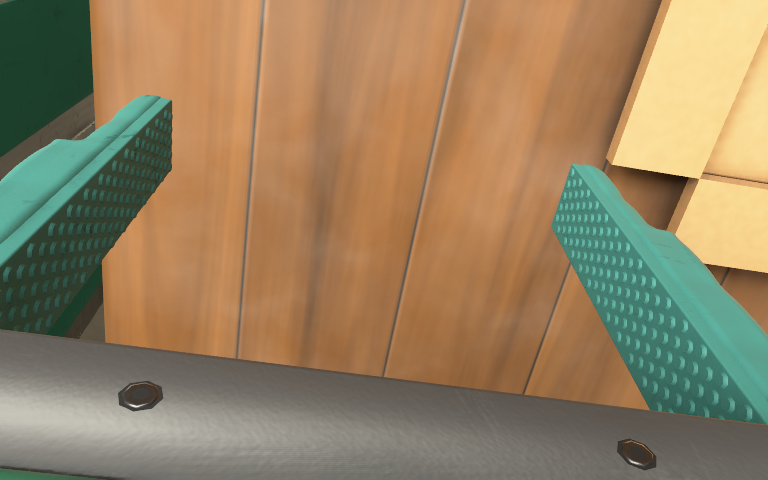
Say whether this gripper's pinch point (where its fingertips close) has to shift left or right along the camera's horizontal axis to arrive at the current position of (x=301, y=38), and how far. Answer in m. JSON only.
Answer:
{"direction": "left", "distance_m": 0.030}

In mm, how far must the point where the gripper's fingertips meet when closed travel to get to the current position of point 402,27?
83

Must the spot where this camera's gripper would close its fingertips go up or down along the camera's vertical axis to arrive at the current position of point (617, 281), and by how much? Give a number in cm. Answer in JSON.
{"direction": "down", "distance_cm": 3.5}

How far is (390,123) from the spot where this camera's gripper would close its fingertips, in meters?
0.077

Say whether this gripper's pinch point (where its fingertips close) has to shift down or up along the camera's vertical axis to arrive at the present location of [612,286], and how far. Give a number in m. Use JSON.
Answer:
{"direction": "down", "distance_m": 0.036}

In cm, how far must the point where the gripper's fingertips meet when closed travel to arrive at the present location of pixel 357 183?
8.6

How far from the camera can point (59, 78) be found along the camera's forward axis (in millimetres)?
517

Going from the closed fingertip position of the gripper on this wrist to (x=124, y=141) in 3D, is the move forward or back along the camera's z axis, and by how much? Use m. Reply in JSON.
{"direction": "back", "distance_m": 0.047}

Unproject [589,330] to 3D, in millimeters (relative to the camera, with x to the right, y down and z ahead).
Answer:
(109, 48, 333)

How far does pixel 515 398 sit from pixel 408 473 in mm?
20

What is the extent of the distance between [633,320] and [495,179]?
148 mm

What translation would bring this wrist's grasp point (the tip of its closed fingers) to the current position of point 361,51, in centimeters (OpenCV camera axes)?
(-0.5, -5.5, 5.7)

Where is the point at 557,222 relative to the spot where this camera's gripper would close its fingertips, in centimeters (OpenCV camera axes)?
(6.2, 1.8, 0.5)

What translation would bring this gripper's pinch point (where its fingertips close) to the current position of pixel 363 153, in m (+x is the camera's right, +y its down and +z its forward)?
(-0.005, -0.015, 0.078)

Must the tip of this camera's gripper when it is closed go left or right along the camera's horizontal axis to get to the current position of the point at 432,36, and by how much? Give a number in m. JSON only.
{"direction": "right", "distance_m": 0.024}

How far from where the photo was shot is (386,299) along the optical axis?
1.059ft

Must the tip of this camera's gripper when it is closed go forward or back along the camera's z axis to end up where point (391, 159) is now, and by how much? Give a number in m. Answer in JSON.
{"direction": "forward", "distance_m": 0.080}

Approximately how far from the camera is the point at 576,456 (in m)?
0.074

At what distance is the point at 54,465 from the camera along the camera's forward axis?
0.061 m

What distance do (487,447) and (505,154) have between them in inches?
8.93
